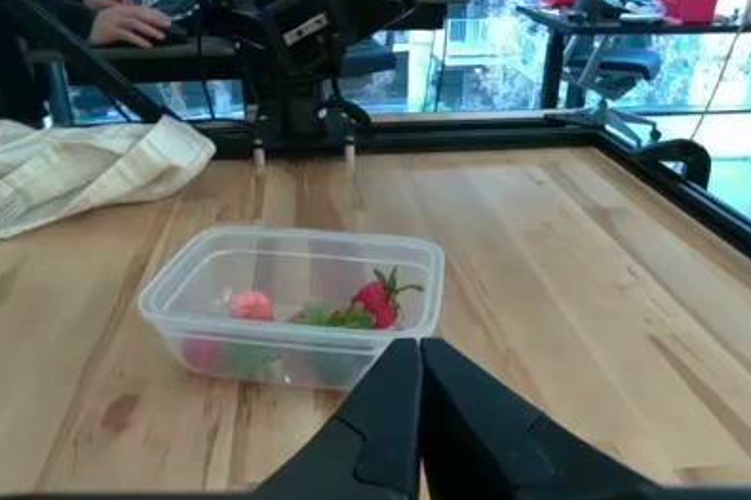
the container at x=308, y=267 length: 0.170 m
depth reading for the container at x=308, y=267: 0.435 m
